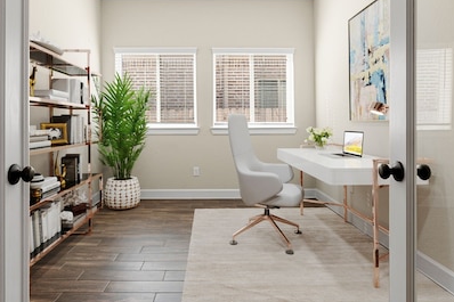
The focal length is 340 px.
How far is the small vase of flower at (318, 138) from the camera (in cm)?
389.3
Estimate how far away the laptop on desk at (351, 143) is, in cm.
339.3
